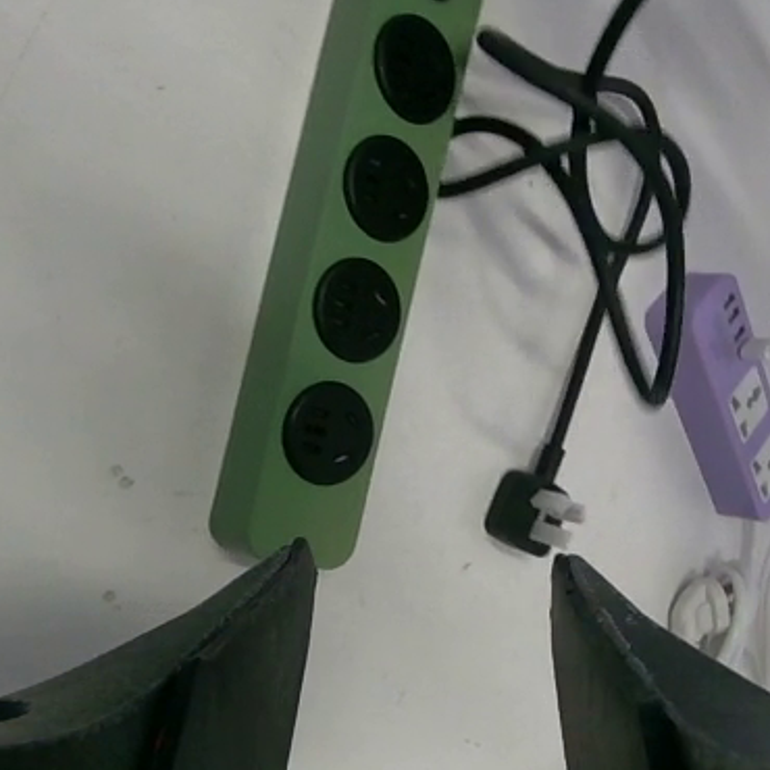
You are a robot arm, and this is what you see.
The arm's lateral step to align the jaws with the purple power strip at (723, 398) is 15 centimetres to the right.
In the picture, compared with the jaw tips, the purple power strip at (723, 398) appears higher.
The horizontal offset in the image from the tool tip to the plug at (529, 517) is 4 centimetres to the right.
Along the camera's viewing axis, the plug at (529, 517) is 39 centimetres out.
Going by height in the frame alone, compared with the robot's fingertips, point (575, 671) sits lower.
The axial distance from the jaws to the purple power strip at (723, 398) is 24 centimetres.
